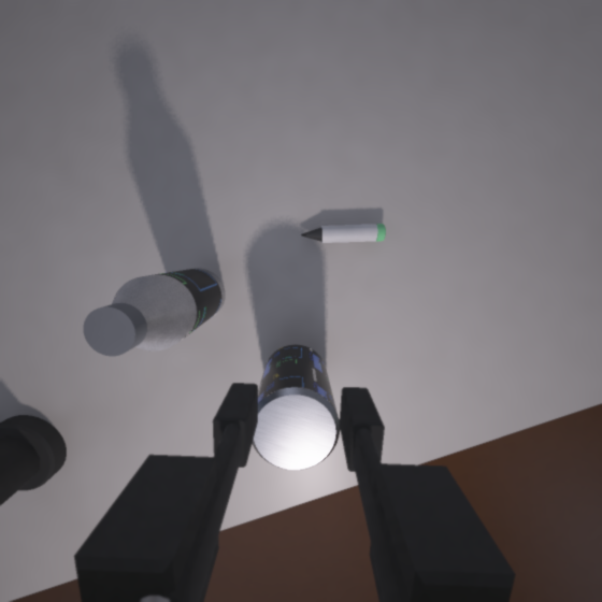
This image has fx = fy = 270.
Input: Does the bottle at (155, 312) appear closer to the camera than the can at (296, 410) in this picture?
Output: yes
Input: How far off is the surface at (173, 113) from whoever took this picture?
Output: Looks like 27.4 cm.
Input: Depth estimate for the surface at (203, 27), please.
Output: About 26.2 cm from the camera.
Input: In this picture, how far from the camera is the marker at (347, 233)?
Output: About 28.0 cm.
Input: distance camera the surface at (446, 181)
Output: 28.9 cm, roughly.
